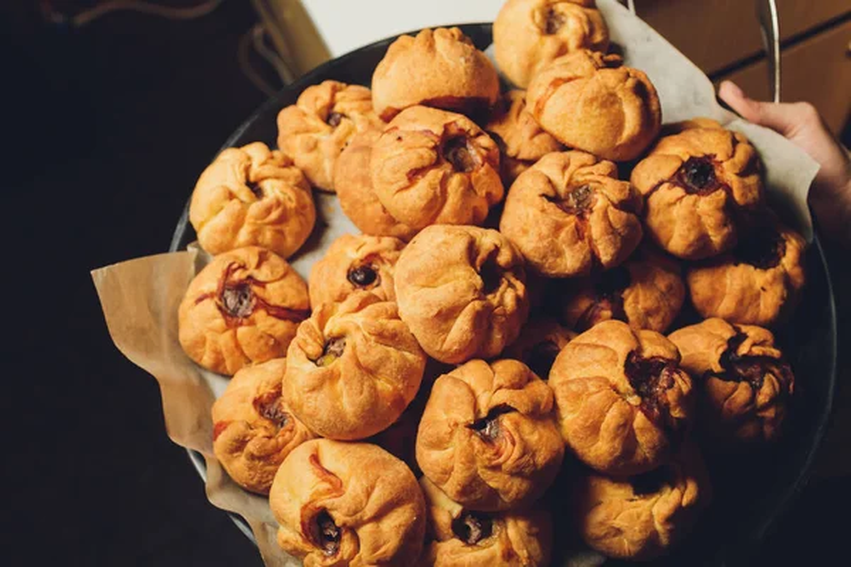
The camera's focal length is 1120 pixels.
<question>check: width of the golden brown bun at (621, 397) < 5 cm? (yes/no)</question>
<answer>No</answer>
